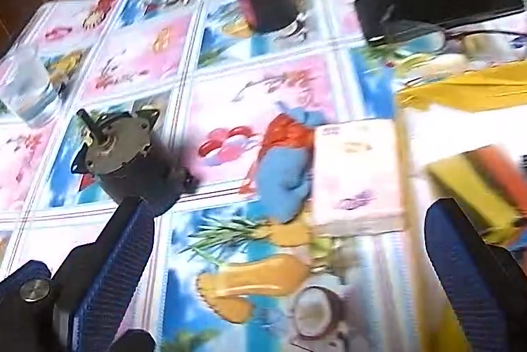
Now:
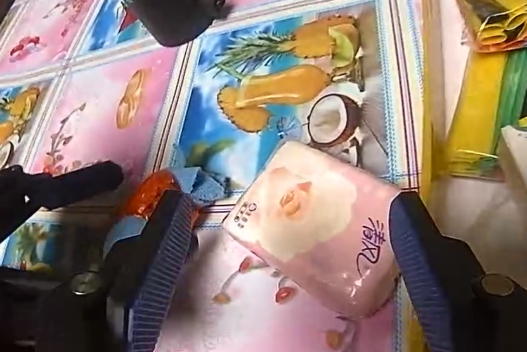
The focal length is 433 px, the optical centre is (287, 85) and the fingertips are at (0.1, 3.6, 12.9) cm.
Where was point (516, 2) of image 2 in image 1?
[499, 213]
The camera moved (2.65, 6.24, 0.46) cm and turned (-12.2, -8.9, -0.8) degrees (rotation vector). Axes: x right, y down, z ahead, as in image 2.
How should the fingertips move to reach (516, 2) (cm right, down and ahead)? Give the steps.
Same point in image 1: (499, 213)
Lens distortion: too large to triangulate
Estimated depth: about 17.7 cm
Right of the camera: about 10.6 cm
Down from the camera: about -3.8 cm
From the fingertips = (right, down, depth) - fingertips = (10.6, -3.8, 17.7) - (0.1, 3.6, 12.9) = (10.5, -7.4, 4.8) cm
Between the fingers? no
